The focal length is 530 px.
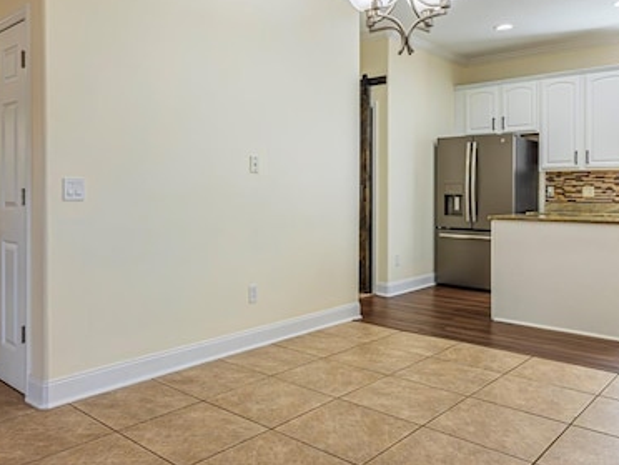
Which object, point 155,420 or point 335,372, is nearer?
point 155,420

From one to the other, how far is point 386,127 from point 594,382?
10.8ft

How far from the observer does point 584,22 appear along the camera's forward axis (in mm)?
5618

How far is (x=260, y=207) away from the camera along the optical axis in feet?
12.8

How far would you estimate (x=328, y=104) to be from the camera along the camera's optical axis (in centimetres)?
446

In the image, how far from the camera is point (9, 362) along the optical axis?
3.06m

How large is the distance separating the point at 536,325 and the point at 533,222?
0.84m

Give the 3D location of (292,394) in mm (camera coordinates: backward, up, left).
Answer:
(-3080, -890, 107)

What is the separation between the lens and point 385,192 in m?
5.90

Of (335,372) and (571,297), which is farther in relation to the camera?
(571,297)

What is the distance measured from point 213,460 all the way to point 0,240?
1856mm

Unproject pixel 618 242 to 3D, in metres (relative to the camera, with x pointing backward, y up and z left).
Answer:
(-4.18, -0.06, -2.28)

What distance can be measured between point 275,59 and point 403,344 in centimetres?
233

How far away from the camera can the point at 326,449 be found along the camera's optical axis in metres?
2.47

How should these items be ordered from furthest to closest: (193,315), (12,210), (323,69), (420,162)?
(420,162)
(323,69)
(193,315)
(12,210)

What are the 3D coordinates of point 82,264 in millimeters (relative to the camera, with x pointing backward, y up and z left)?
(-2869, -170, 1246)

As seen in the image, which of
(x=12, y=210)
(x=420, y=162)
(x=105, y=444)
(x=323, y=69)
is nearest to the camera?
(x=105, y=444)

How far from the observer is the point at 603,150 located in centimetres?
599

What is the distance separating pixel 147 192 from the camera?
3156mm

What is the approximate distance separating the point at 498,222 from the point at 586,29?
273cm

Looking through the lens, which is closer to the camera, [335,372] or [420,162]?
[335,372]

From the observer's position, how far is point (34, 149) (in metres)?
2.75

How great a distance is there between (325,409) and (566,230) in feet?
8.64
